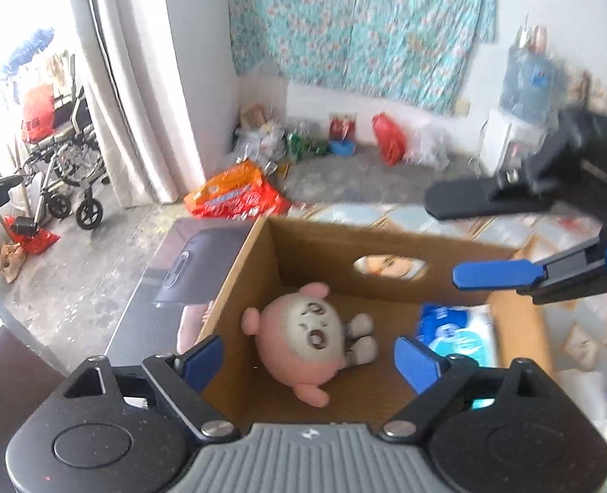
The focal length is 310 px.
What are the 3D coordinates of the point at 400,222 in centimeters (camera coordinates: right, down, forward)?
(16.3, -4.2, 50.8)

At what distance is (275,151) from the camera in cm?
153.2

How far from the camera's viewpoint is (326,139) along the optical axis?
5.590 ft

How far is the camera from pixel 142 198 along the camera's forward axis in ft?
4.345

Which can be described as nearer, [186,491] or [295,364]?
[186,491]

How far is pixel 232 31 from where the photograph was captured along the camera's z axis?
127.1 centimetres

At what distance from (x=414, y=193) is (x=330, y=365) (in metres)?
1.245

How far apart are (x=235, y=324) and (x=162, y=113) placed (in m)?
1.155

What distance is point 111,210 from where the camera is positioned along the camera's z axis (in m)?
1.368

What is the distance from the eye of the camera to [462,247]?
0.955 ft

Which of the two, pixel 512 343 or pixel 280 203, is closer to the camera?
pixel 512 343

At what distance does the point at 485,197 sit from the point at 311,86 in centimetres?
158.6

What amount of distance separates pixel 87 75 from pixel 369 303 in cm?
130.4

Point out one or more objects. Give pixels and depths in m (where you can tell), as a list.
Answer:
- orange snack bag (236, 194): 1.323 m
- pink plush toy (307, 336): 0.270 m
- cardboard box (240, 299): 0.275 m
- hand-hole (389, 268)

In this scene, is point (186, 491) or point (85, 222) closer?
point (186, 491)

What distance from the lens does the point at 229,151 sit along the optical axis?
154.0 cm

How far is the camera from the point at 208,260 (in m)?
0.520

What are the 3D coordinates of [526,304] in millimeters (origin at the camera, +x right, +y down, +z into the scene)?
(213, 53, 238)
